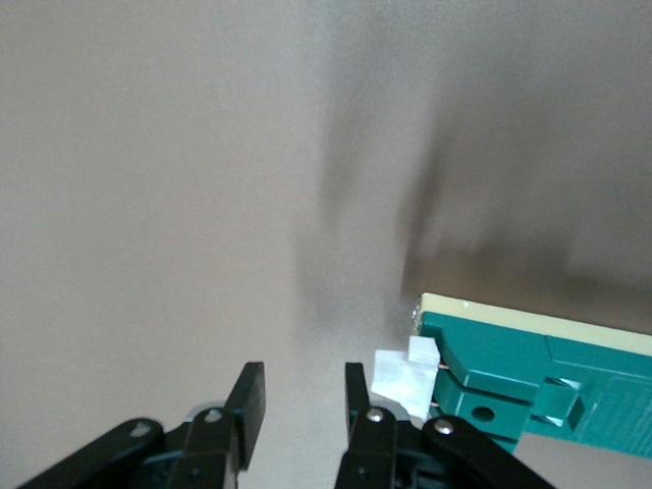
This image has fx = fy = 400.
Compare the depth of the surface at (x=88, y=211) and the surface at (x=70, y=84); which is closer to the camera? Reply in plain English. the surface at (x=70, y=84)
What is the distance between the camera and the surface at (x=568, y=223)? Reply in plain English. Looks like 0.157m.
How far is the surface at (x=273, y=131) from where the picture was taken? Reply in plain English. Maybe 0.174m.
